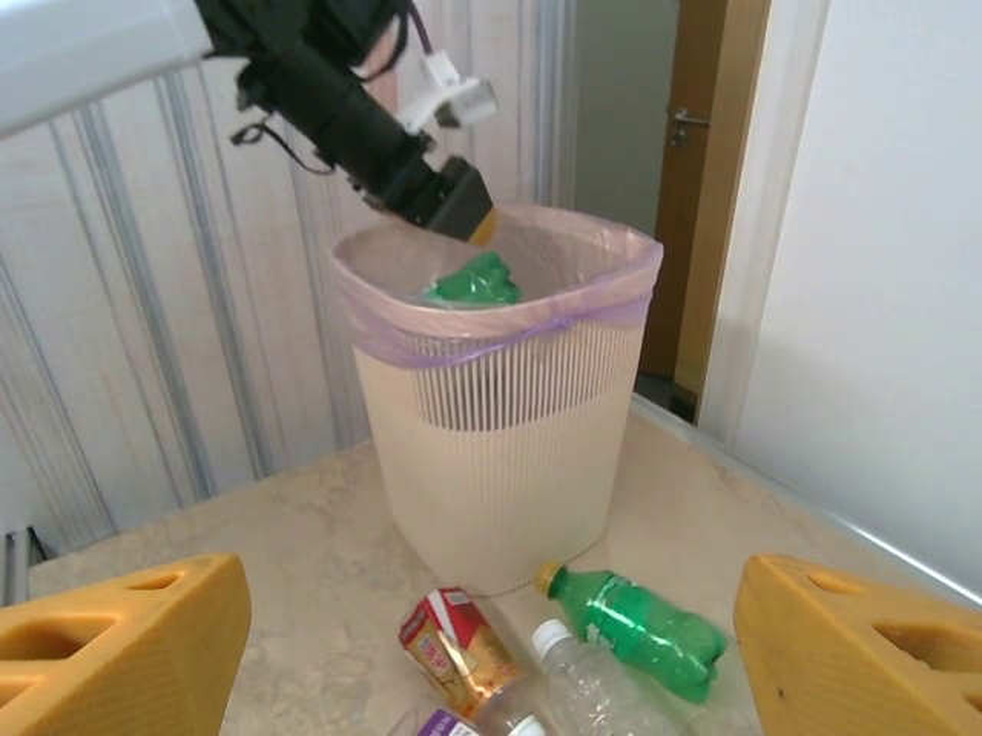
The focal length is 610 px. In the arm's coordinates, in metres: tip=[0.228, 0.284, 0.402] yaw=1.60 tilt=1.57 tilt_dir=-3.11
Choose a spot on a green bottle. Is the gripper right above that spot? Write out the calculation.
Green bottle: pixel (672, 644)
Going straight down, the gripper lands: below the picture
Error right in the picture ≈ 0.133 m
Error up in the picture ≈ 0.250 m
Picture right, in the arm's axes = (cos(yaw), sin(yaw)) = (cos(1.60), sin(1.60)) = (-0.029, 1.000)
Picture up, in the arm's axes = (-sin(yaw), cos(yaw)) = (-1.000, -0.029)
Move = error right * picture right + error up * picture up = 0.133 * (-0.029, 1.000) + 0.250 * (-1.000, -0.029) = (-0.254, 0.126) m
Goal = tip + move = (0.228, 0.284) + (-0.254, 0.126) = (-0.026, 0.410) m
Distance to move = sqrt((-0.254)^2 + 0.126^2) = 0.284 m
Lined up (within 0.02 m)? 0.284 >= 0.02, so no
